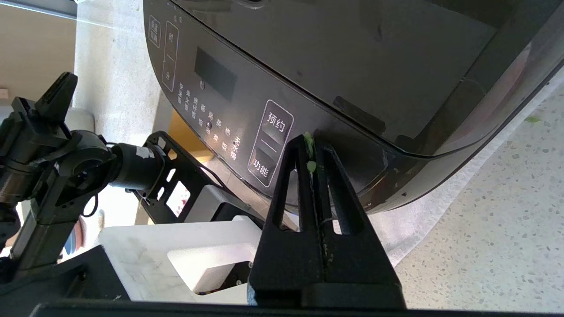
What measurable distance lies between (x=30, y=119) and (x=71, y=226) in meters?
0.191

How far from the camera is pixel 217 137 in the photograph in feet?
0.582

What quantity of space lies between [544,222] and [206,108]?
282 mm

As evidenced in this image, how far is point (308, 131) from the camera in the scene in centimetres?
12.9

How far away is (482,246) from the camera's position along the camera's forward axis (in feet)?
0.859

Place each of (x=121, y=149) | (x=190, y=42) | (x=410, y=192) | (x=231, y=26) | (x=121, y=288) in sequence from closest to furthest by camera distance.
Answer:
(x=410, y=192) → (x=231, y=26) → (x=190, y=42) → (x=121, y=288) → (x=121, y=149)

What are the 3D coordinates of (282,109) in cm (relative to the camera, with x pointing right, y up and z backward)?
(0.0, 2.4, -13.6)

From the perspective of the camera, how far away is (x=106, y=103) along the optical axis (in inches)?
31.39

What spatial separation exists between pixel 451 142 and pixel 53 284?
0.280 m

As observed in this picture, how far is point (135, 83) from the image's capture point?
669 millimetres

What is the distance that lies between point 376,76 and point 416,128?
0.076 ft

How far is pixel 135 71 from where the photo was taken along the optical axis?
0.662 meters

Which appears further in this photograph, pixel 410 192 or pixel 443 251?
pixel 443 251

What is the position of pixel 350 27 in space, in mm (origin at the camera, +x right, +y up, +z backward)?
(25, 49, -105)

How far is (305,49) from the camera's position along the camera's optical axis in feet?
0.394

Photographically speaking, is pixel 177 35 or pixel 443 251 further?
pixel 443 251

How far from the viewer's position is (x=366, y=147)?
4.41 inches
